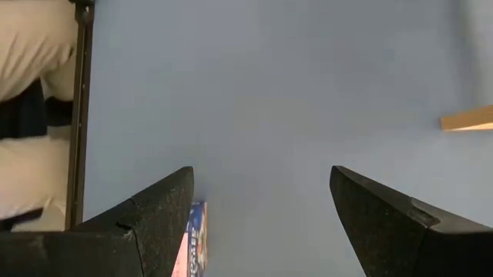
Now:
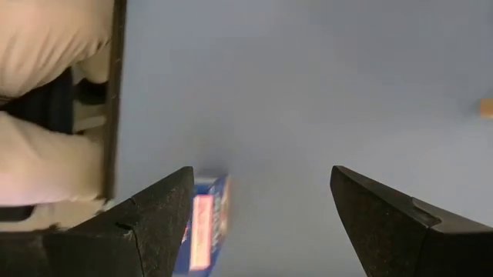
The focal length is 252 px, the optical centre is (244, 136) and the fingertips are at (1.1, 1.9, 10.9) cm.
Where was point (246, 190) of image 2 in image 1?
[224, 218]
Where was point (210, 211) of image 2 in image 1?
[187, 246]
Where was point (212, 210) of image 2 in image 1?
[190, 244]
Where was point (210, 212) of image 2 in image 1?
[188, 247]
